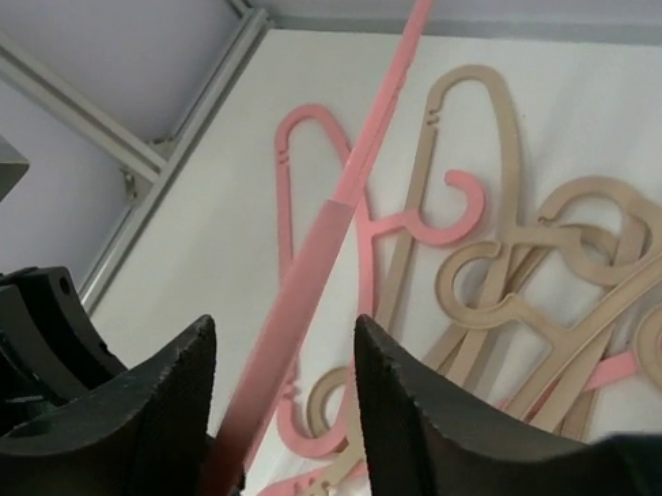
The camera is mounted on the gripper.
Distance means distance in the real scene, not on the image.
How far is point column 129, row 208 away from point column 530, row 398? About 57.7 cm.
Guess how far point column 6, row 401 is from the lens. About 17.4 cm.
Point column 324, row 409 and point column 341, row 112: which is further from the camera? Point column 341, row 112.
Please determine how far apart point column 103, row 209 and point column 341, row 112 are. About 36.4 cm.
